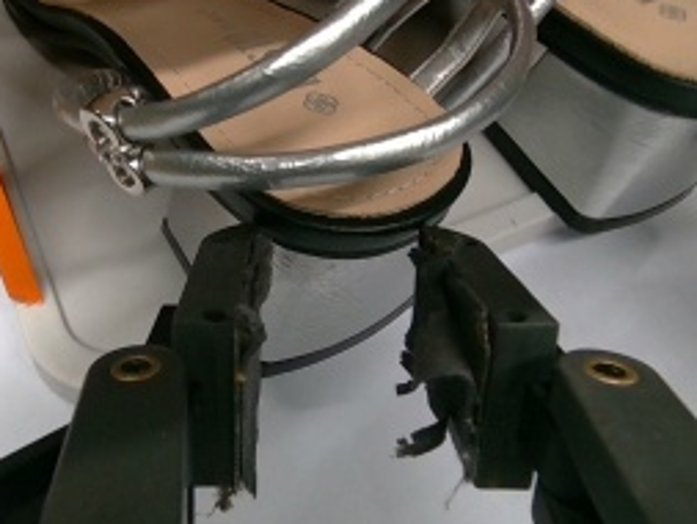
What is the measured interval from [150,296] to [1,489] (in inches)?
3.44

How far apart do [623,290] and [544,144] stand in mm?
51

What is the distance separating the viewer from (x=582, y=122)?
168 mm

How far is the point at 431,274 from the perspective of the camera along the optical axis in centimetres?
8.7

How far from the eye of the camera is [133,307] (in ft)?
0.469

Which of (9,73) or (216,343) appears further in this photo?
(9,73)

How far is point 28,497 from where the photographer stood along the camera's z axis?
0.062m

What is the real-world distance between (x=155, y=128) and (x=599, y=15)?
0.414 ft

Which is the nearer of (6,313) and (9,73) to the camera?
(6,313)

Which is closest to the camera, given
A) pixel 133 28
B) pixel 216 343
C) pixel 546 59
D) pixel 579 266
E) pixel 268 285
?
pixel 216 343

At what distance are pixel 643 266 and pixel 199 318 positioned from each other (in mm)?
168

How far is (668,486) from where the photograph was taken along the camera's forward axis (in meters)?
0.056

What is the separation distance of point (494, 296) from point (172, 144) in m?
0.053

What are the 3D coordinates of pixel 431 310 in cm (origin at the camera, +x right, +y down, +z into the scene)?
(1.2, 0.7, 8.8)

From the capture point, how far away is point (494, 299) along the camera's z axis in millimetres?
79

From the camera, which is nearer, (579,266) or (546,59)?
(546,59)

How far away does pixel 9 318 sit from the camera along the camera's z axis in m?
0.144

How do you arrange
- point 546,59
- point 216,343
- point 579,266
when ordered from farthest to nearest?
point 579,266 > point 546,59 > point 216,343

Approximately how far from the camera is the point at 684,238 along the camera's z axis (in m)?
0.209

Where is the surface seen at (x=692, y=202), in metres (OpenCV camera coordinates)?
(0.119, -0.021, 0.219)

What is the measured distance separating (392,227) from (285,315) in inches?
1.12

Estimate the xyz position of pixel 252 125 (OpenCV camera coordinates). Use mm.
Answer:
(-15, -22, 93)

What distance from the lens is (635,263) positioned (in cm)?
19.8
